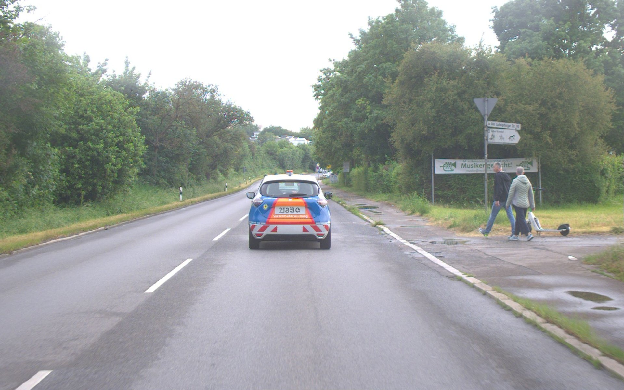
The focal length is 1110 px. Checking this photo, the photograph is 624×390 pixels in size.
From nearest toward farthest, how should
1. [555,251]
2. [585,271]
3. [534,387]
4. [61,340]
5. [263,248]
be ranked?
[534,387], [61,340], [585,271], [555,251], [263,248]

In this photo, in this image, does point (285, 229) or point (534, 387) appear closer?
point (534, 387)

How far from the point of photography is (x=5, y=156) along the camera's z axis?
37.2 m

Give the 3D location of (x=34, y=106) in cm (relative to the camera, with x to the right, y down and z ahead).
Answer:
(-946, -290, 3829)

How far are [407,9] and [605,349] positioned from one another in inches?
2797

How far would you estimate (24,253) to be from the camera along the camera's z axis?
78.3 ft

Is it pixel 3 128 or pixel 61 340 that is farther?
pixel 3 128

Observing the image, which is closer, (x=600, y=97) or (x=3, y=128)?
(x=3, y=128)

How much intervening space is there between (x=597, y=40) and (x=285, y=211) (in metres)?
46.8

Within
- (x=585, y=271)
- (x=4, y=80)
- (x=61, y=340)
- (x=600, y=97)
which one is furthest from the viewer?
(x=600, y=97)

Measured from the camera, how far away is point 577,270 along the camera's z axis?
16.6m

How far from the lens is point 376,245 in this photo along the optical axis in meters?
24.1

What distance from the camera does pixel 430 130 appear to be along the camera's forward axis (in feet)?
167

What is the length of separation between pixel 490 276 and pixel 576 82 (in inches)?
1441

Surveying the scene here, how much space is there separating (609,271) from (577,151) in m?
35.9

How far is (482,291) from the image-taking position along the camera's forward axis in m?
14.9

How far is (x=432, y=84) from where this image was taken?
169ft

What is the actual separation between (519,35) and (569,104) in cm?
1952

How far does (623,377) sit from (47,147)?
40.8 metres

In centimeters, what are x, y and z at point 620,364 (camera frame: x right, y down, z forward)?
(246, 137, 885)

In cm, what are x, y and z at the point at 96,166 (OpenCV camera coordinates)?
(-914, -105, 4757)

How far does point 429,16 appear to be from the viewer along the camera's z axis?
77.4 meters

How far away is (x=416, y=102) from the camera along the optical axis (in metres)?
54.7
